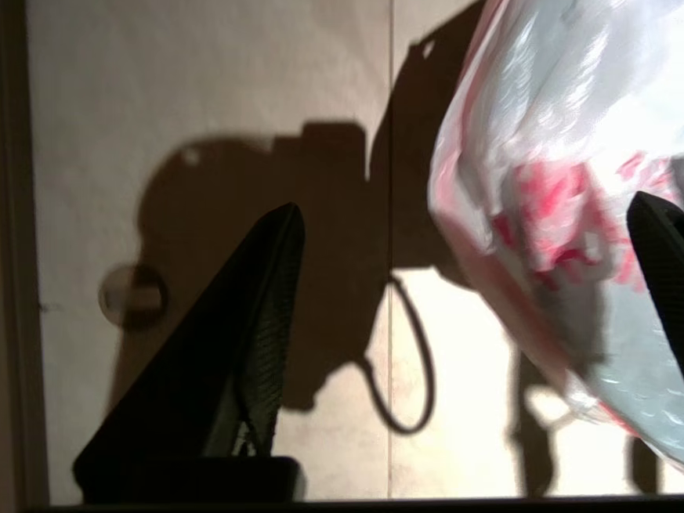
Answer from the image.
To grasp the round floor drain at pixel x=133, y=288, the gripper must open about 2.3 in.
